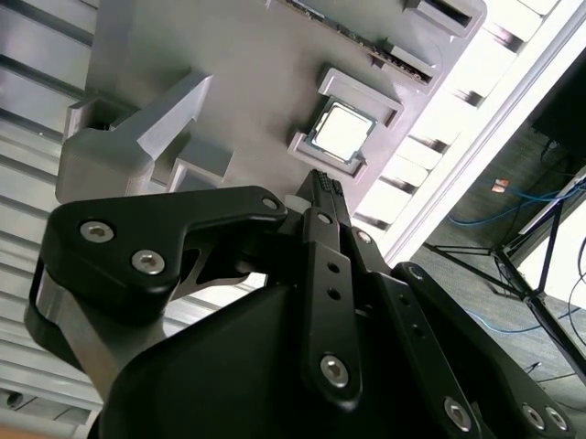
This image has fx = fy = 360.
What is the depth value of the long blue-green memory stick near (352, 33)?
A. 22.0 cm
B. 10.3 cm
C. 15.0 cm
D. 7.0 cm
A
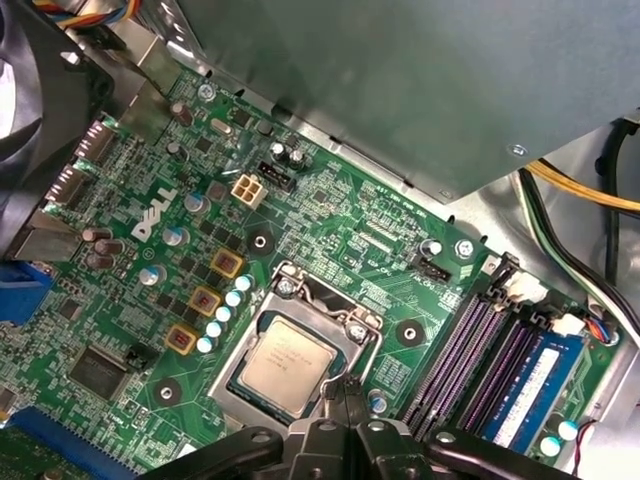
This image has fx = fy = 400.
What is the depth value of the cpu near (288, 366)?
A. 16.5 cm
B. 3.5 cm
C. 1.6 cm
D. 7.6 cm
A
